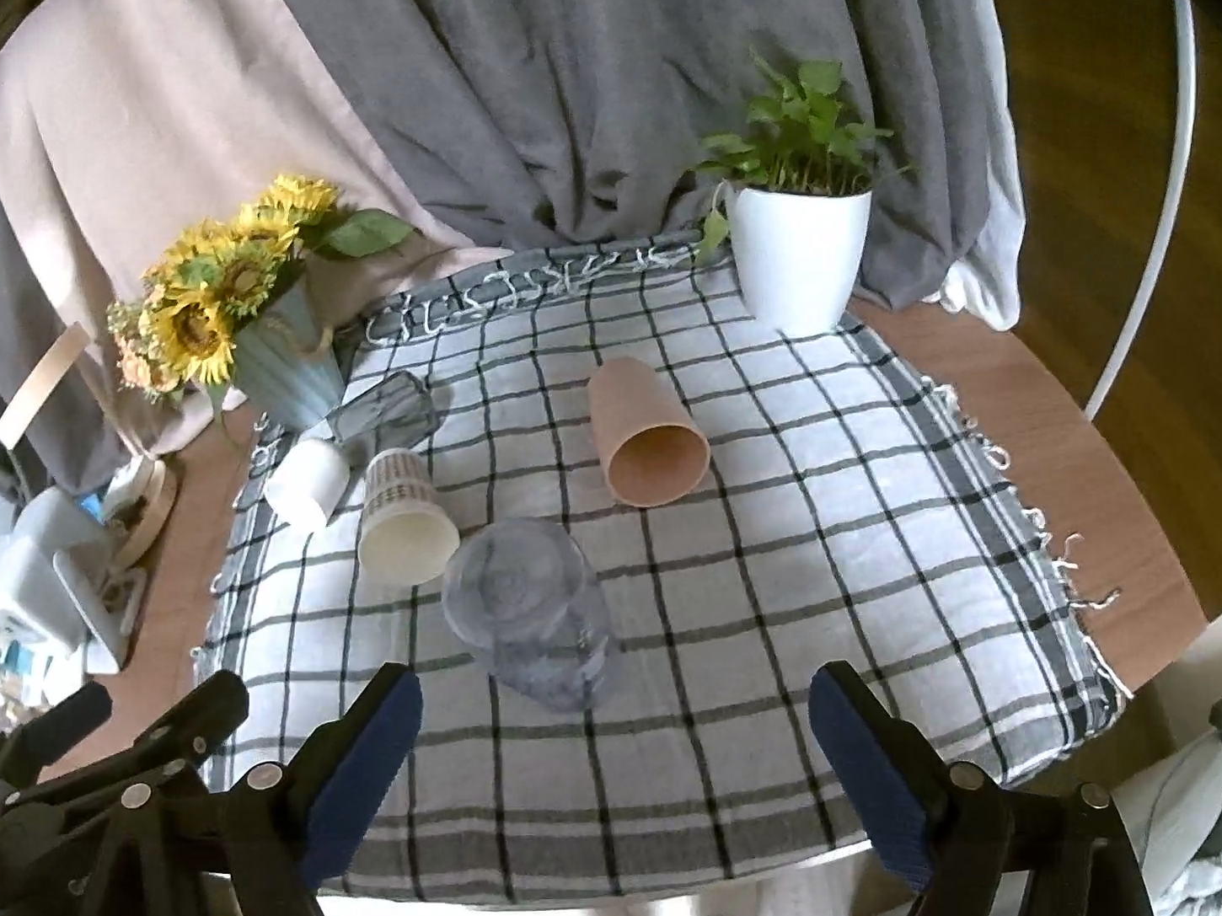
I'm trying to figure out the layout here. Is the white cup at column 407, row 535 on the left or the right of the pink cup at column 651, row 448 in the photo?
Left
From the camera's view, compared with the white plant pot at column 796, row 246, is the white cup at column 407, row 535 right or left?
Left
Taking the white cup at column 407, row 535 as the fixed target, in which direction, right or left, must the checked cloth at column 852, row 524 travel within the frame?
Left
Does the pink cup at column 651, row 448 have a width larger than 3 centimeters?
Yes
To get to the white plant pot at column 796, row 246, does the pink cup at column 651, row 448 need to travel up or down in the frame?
Up
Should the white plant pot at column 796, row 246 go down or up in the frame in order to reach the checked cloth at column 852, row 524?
Down
